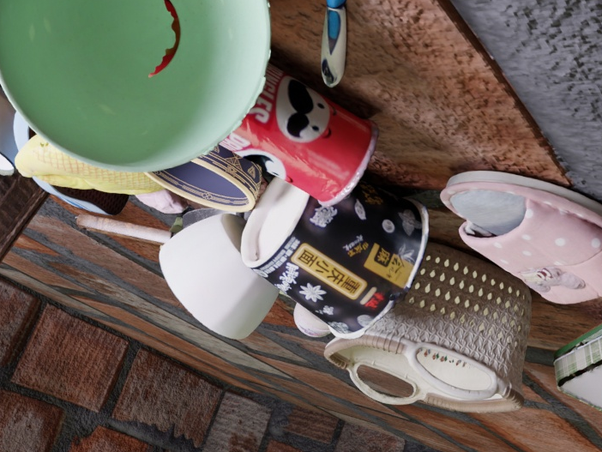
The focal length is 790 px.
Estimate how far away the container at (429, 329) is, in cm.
84.1
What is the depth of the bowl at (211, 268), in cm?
72.0
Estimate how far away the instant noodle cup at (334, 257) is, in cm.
66.6
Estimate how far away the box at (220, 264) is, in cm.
101.7
